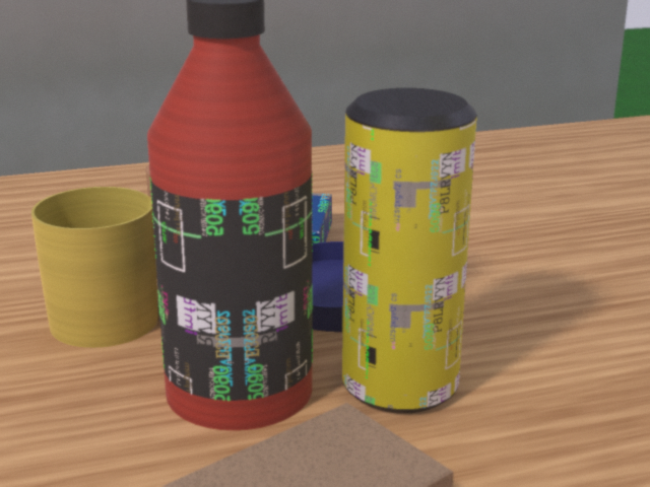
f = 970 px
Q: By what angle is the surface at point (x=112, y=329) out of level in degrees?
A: 87
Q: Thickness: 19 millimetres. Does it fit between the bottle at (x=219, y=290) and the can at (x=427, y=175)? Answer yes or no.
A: no
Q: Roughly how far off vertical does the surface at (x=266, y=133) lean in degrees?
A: 30
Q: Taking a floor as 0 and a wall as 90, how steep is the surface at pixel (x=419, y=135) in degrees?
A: 88
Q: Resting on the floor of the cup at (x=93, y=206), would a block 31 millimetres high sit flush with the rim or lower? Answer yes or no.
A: yes
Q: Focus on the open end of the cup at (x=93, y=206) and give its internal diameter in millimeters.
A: 56
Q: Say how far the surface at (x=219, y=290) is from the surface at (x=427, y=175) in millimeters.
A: 94
